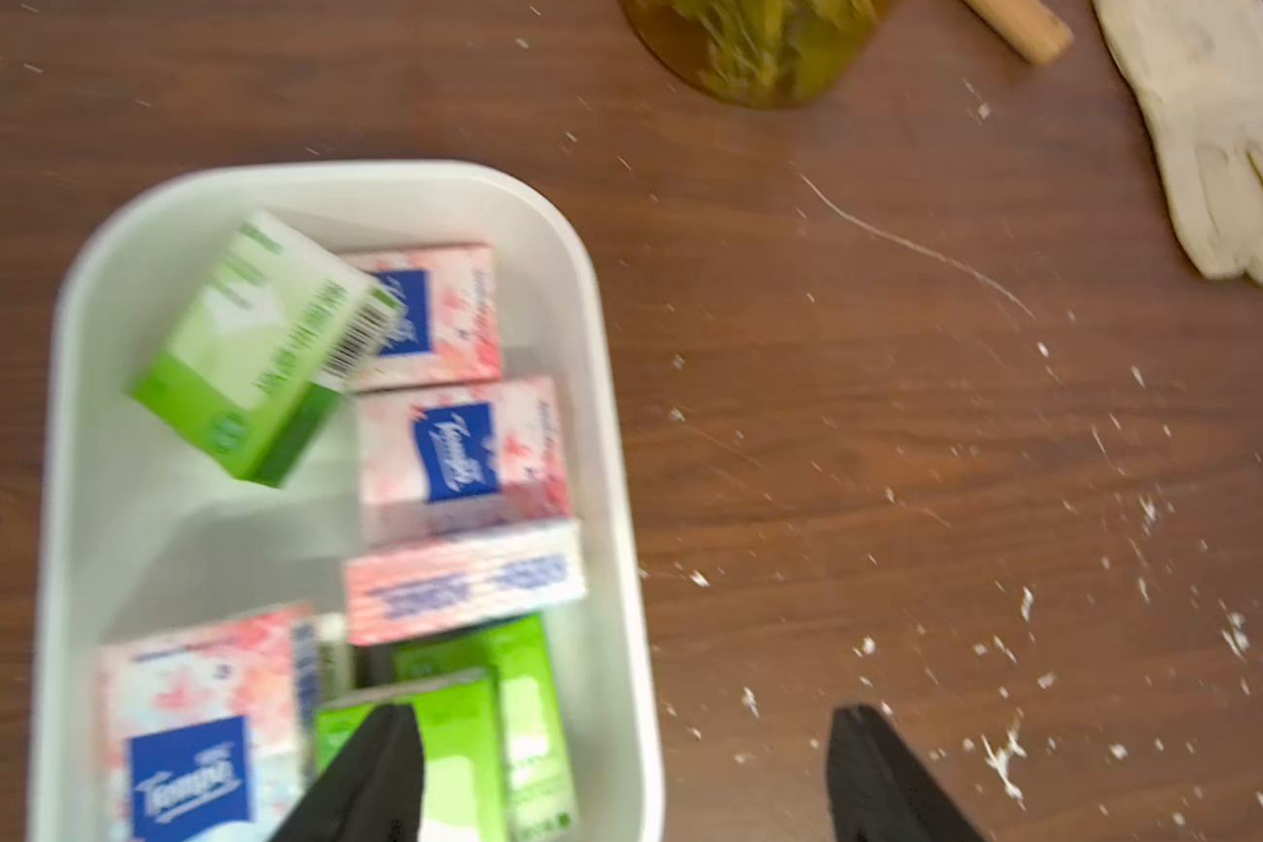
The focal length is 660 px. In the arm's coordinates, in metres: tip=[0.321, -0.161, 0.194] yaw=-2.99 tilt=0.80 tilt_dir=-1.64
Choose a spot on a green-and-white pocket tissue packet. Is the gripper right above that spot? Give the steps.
Green-and-white pocket tissue packet: pixel (291, 317)
Where the gripper would land: (547, 631)
Offset right in the picture ~ -0.090 m
Offset up in the picture ~ 0.093 m
Picture right, in the arm's axes = (cos(yaw), sin(yaw)) = (cos(-2.99), sin(-2.99)) = (-0.989, -0.151)
Picture up, in the arm's axes = (-sin(yaw), cos(yaw)) = (0.151, -0.989)
Move = offset right * picture right + offset up * picture up = -0.090 * (-0.989, -0.151) + 0.093 * (0.151, -0.989) = (0.103, -0.078) m
Target = tip + move = (0.321, -0.161) + (0.103, -0.078) = (0.424, -0.239) m
Distance to move = sqrt(0.103**2 + (-0.078)**2) = 0.129 m
Lined up (within 0.02 m)? 0.129 >= 0.02, so no
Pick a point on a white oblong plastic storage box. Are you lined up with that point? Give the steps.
White oblong plastic storage box: pixel (122, 578)
Where the gripper would land: (547, 631)
Offset right in the picture ~ -0.134 m
Offset up in the picture ~ 0.017 m
Picture right, in the arm's axes = (cos(yaw), sin(yaw)) = (cos(-2.99), sin(-2.99)) = (-0.989, -0.151)
Picture up, in the arm's axes = (-sin(yaw), cos(yaw)) = (0.151, -0.989)
Move = offset right * picture right + offset up * picture up = -0.134 * (-0.989, -0.151) + 0.017 * (0.151, -0.989) = (0.135, 0.003) m
Target = tip + move = (0.321, -0.161) + (0.135, 0.003) = (0.456, -0.158) m
Distance to move = sqrt(0.135**2 + 0.003**2) = 0.135 m
Lined up (within 0.02 m)? 0.135 >= 0.02, so no
